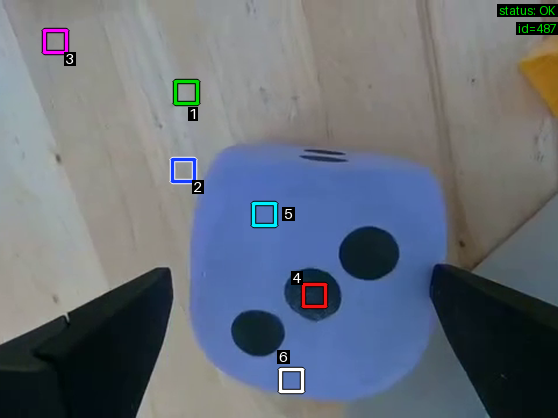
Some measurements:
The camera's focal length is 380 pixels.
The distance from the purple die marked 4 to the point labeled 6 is 3.2 centimeters.
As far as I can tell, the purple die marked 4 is 11.2 centimeters from the camera.
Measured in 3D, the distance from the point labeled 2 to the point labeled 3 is 8.8 centimeters.
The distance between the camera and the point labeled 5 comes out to 10.8 centimeters.
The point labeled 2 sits 19.0 centimeters from the camera.
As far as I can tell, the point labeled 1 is 18.0 centimeters from the camera.
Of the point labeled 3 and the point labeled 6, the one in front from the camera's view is the point labeled 6.
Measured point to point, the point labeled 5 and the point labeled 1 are 10.1 centimeters apart.
